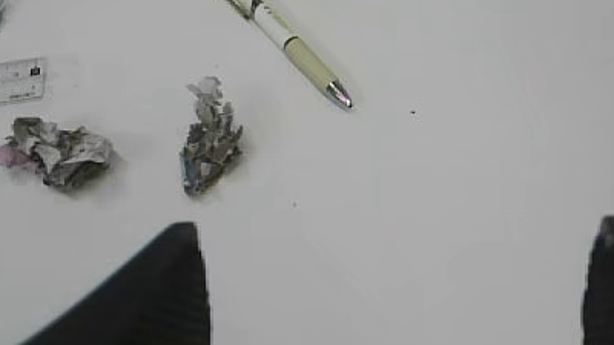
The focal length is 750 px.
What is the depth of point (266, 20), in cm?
42.3
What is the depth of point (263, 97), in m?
0.403
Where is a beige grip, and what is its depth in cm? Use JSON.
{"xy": [300, 54], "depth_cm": 40.8}
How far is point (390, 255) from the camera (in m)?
0.349
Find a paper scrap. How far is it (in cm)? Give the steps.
Pixel: (211, 151)
Endpoints: (208, 187), (216, 79)
Apparent span = √((216 - 208)² + (187 - 79)²) = 108 px
Actual span ≈ 5.5 cm
Distance from the camera = focal length × actual span / apparent span = 750 × 5.5 / 108 = 38.2 cm
